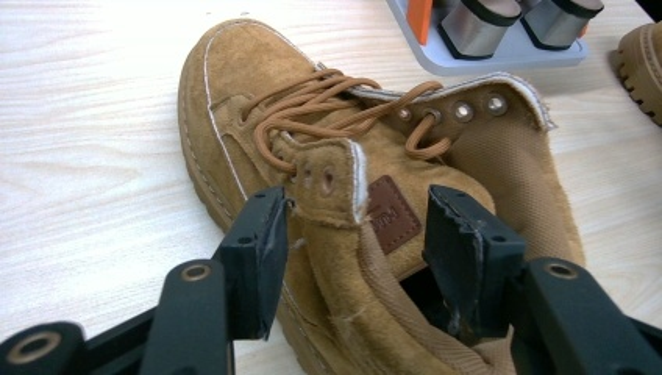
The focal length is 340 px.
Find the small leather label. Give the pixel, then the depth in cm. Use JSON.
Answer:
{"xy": [391, 213], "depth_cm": 14.0}

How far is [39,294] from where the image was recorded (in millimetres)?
180

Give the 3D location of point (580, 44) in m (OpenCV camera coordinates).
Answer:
(0.307, -0.174, 0.410)

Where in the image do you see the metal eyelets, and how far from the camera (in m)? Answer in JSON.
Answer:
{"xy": [462, 111], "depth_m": 0.136}

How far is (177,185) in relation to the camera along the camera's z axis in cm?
22.5

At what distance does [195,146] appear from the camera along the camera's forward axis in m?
0.192

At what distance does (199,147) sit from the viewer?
19.0 centimetres

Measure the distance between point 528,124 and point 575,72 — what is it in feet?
1.265

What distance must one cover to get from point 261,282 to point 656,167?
18.67 inches

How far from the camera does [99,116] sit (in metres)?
0.233

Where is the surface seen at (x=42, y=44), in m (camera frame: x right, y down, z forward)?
(-0.211, -0.105, 0.247)

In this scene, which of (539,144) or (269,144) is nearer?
(539,144)

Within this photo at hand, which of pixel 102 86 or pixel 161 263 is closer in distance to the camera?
pixel 161 263

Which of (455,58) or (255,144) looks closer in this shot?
(255,144)

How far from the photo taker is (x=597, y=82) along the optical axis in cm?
40.7

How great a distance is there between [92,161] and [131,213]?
46 millimetres

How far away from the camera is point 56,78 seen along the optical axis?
23.8 cm

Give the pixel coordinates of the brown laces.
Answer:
(328, 100)

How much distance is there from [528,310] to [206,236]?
0.191m

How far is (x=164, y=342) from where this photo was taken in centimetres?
5.0
